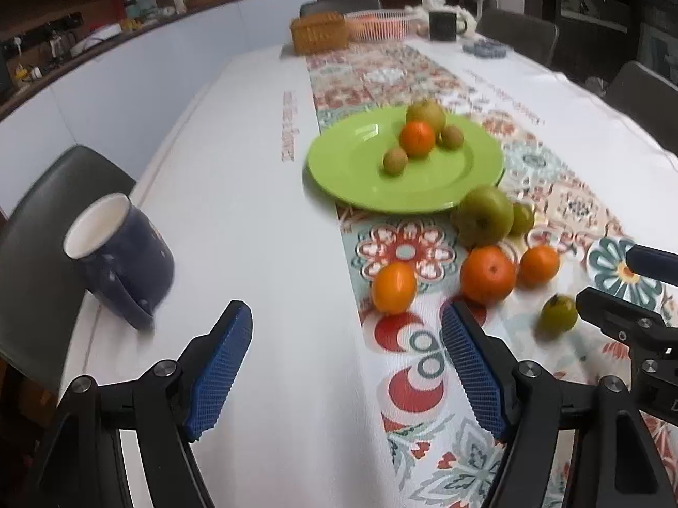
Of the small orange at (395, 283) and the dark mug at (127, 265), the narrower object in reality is the small orange.
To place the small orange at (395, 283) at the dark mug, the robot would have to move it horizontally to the left in the image.
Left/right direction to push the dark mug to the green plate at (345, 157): right.
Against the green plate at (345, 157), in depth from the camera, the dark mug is closer.
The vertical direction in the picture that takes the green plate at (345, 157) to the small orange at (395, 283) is down.
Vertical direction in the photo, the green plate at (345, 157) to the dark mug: down.
